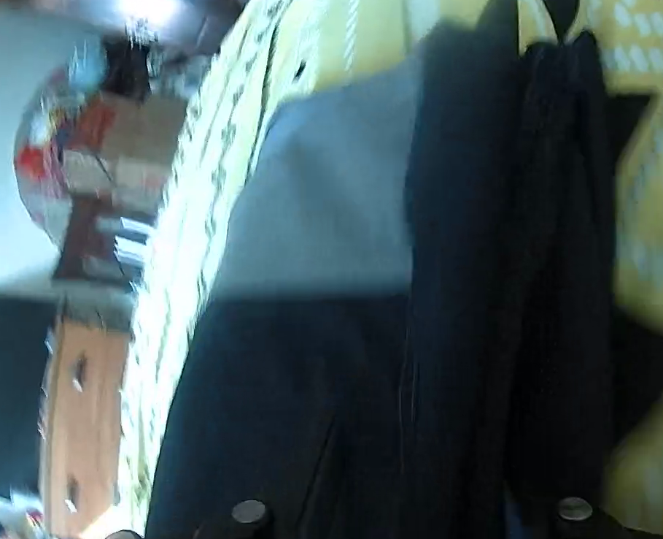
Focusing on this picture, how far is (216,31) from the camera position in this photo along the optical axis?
7.948 ft

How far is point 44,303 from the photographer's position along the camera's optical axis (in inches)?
70.07

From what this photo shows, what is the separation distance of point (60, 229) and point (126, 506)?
176.8 centimetres

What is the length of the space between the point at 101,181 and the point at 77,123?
0.332 metres

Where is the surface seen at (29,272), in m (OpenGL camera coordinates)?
(-1.573, 0.023, -1.954)

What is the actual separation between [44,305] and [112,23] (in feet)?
5.234

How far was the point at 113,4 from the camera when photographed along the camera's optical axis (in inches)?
85.18

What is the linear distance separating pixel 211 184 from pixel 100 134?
1.644 meters

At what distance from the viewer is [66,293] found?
77.00 inches

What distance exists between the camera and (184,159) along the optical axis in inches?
43.71

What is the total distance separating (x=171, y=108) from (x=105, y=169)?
457 mm

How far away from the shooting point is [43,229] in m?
2.043

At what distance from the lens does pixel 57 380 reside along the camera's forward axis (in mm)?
1498

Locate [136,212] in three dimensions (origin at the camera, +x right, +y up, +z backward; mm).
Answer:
(-993, 294, -2124)

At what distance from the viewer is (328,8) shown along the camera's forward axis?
41.8cm

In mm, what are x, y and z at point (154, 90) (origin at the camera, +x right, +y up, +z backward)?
(-966, 943, -2137)

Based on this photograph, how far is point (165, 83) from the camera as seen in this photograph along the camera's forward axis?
85.90 inches
